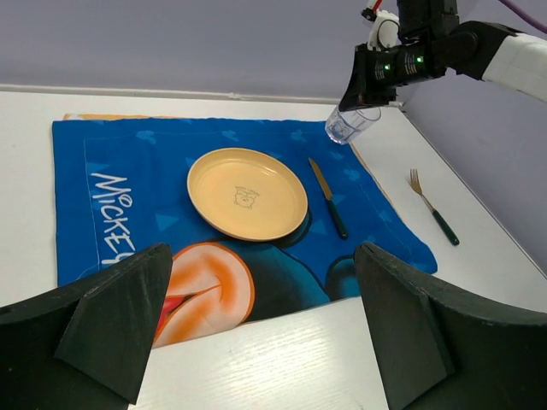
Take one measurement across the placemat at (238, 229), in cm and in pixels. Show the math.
True size ~ 56.7 cm
Opposite edges: (57, 235), (403, 224)
Apparent size = sqrt((403 - 57)**2 + (235 - 224)**2) = 346 px
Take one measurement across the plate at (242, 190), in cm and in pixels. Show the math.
True size ~ 19.9 cm
Opposite edges: (189, 173), (304, 216)
Apparent size = sqrt((304 - 189)**2 + (216 - 173)**2) = 123 px
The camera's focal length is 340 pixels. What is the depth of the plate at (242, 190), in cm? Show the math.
Distance from the camera = focal length * true size / apparent size = 340 * 19.9 / 123 = 55.0 cm
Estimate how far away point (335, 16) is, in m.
0.70
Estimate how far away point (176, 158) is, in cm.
56.6
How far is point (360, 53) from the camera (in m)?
0.53
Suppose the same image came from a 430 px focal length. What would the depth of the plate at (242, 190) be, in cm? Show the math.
Distance from the camera = focal length * true size / apparent size = 430 * 19.9 / 123 = 69.6 cm
